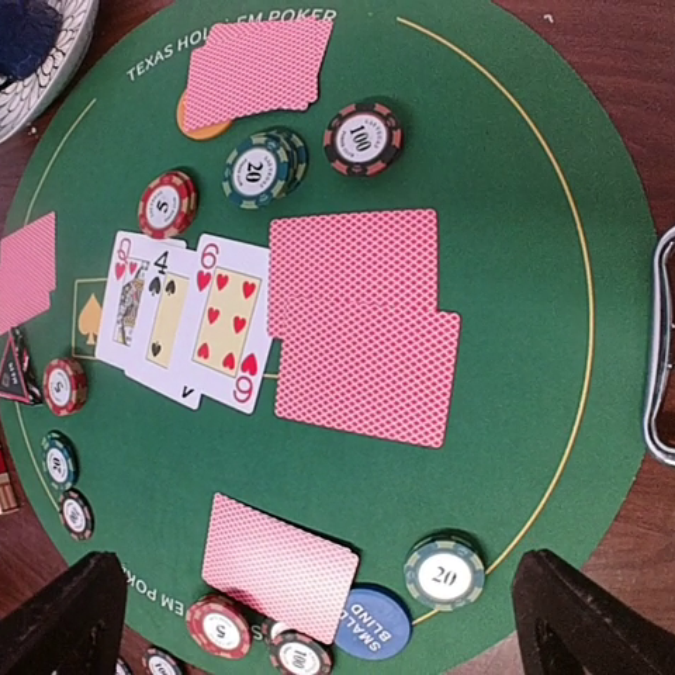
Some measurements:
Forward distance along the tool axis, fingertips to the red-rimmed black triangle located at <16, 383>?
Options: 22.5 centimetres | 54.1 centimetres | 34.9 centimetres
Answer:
22.5 centimetres
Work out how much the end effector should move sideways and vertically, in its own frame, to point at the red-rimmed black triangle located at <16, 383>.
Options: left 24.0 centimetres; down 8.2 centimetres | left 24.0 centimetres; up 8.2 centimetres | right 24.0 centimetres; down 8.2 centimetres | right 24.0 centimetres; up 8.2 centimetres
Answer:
left 24.0 centimetres; down 8.2 centimetres
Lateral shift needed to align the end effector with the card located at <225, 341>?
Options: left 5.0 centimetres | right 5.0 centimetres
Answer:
left 5.0 centimetres
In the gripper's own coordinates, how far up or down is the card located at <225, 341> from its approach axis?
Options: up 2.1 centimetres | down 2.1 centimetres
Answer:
down 2.1 centimetres
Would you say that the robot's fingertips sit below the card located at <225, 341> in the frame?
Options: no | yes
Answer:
yes
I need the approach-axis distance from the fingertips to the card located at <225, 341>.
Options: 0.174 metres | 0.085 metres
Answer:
0.174 metres
